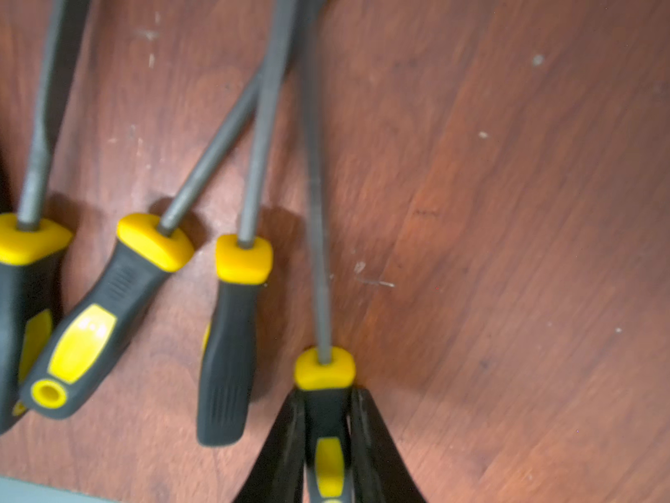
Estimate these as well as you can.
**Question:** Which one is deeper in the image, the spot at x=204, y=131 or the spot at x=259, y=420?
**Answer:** the spot at x=259, y=420

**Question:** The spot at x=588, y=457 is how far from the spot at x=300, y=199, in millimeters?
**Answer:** ~142 mm

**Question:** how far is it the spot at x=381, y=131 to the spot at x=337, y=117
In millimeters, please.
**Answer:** ~11 mm

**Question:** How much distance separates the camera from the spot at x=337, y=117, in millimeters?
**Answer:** ~68 mm

